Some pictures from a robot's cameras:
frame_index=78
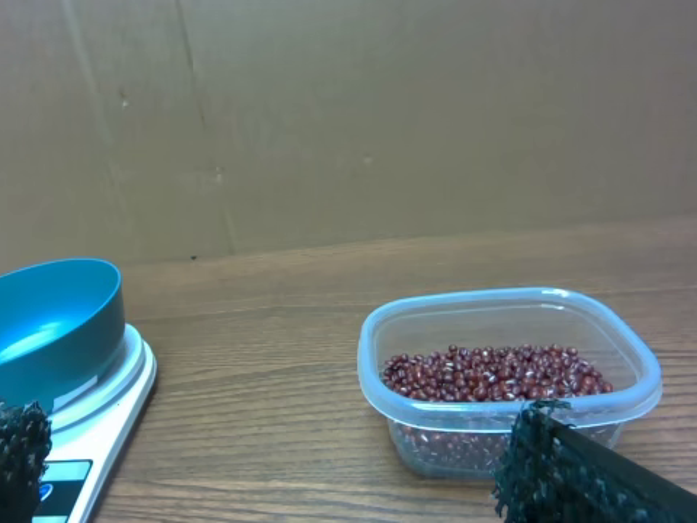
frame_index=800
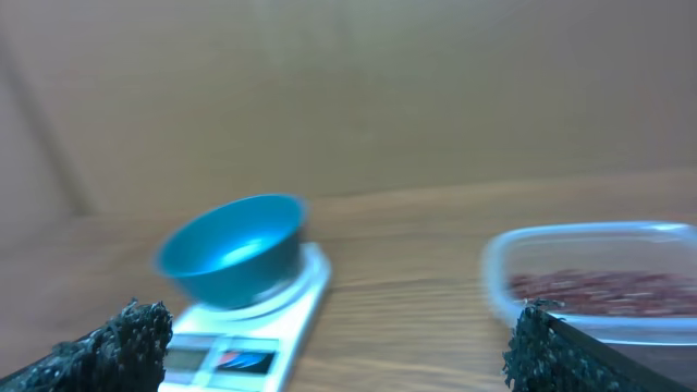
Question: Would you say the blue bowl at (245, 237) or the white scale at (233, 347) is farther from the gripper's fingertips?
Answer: blue bowl

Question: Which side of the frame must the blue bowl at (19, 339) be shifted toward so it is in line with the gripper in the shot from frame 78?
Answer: right

